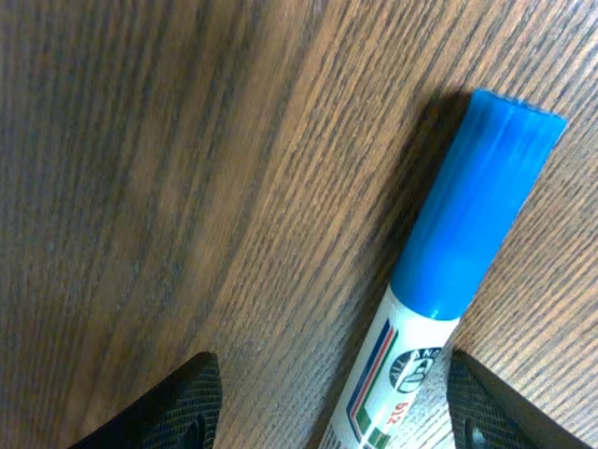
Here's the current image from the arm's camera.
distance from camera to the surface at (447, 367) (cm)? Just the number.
9.4
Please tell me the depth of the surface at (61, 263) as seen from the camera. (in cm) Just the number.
11.3
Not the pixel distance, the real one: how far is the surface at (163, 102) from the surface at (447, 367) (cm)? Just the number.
8.7
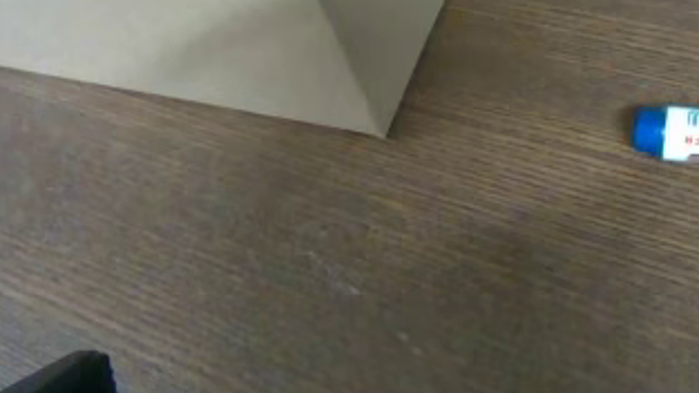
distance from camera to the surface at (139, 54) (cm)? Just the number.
24.9
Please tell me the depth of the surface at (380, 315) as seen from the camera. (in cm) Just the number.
21.1
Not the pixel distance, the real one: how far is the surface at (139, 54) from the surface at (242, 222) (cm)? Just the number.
6.6
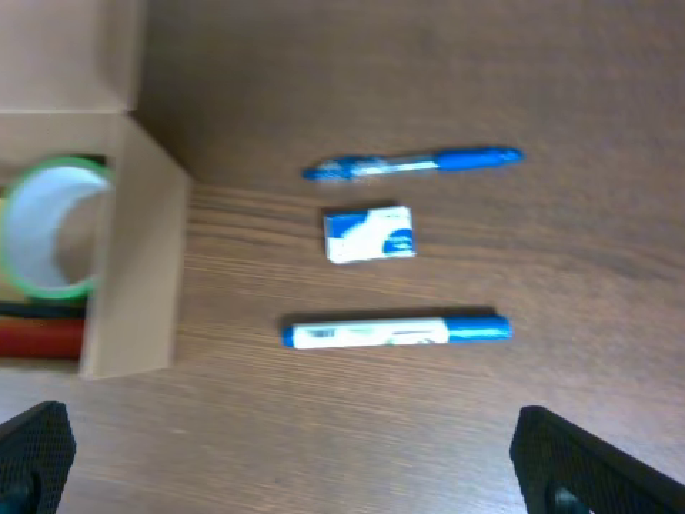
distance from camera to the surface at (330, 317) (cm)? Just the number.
30.8
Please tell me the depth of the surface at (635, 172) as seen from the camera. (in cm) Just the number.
32.1
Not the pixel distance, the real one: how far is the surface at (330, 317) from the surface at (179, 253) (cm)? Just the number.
11.2
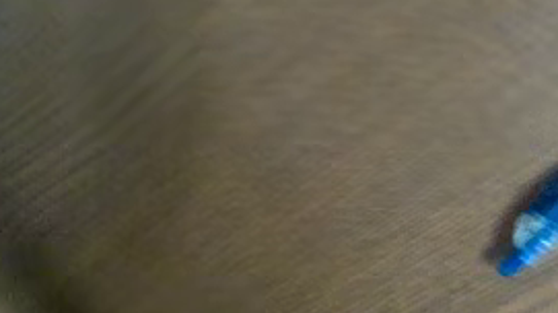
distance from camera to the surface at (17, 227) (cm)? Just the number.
30.4
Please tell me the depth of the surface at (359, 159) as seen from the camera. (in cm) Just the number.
24.2
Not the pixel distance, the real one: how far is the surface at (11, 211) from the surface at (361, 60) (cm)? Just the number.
17.1
